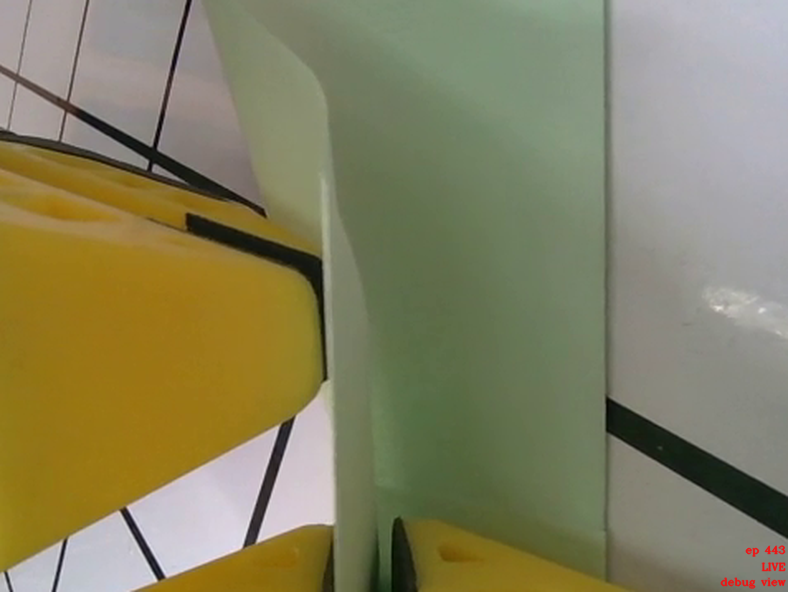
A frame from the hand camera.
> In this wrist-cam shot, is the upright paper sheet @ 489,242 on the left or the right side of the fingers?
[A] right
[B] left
[A]
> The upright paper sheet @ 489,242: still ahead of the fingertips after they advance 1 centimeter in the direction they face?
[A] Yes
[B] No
[A]
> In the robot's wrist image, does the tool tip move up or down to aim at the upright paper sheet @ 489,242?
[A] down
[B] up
[B]
